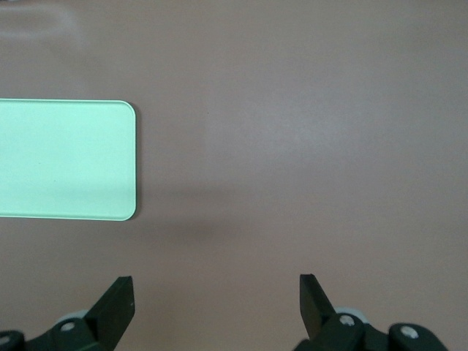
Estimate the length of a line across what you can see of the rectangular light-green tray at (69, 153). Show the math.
Physical span ~ 26.5 cm
Opposite edges: (67, 218), (68, 100)
Span in the image = sqrt((68 - 67)**2 + (218 - 100)**2) = 118 px
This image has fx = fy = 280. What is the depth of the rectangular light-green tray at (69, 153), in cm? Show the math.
Distance from the camera = focal length * physical span / span in the image = 280 * 26.5 / 118 = 62.9 cm
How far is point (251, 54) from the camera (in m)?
0.602
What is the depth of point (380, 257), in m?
0.625
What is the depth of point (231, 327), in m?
0.653
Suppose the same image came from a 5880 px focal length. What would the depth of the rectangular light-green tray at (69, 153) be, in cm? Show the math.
Distance from the camera = focal length * physical span / span in the image = 5880 * 26.5 / 118 = 1320.5 cm
